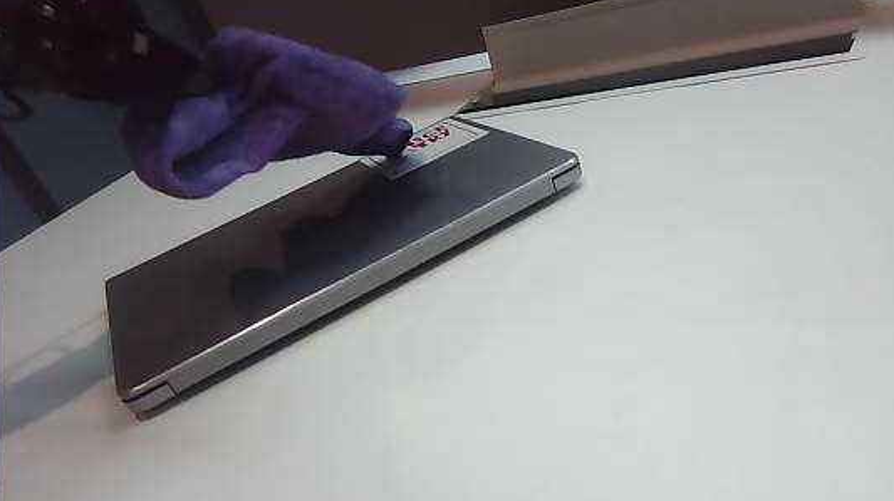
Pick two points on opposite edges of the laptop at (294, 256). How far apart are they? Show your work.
Real size ≈ 32.5 cm
Endpoints: (113, 355), (519, 136)
Apparent size = √((519 - 113)² + (355 - 136)²) = 461 px
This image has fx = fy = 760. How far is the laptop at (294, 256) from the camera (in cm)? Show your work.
Distance = focal length × real size / apparent size = 760 × 32.5 / 461 = 53.6 cm
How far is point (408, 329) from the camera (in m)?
0.440
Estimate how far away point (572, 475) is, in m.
0.305
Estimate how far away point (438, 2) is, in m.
0.842
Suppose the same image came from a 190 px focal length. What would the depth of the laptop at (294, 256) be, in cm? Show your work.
Distance = focal length × real size / apparent size = 190 × 32.5 / 461 = 13.4 cm
